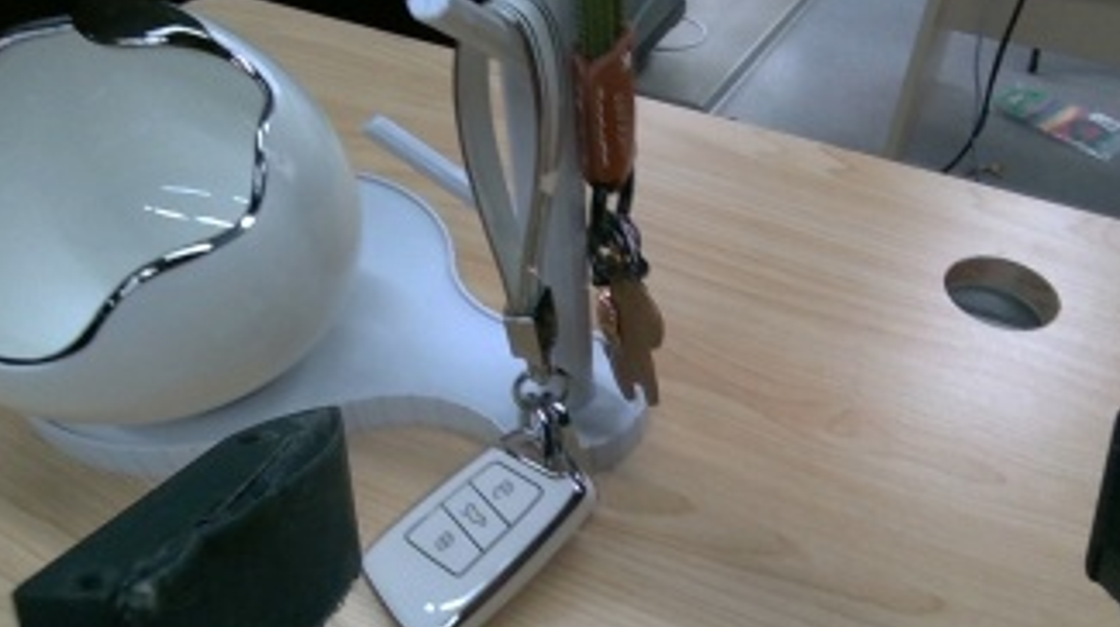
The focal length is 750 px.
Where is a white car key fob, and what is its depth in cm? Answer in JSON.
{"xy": [487, 528], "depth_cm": 20.9}
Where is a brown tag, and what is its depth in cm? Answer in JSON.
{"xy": [604, 74], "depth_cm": 16.7}
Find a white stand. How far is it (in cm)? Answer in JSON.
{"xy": [411, 363], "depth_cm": 26.8}
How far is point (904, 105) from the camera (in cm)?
141.9
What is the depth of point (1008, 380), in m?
0.29
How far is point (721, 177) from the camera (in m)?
0.38
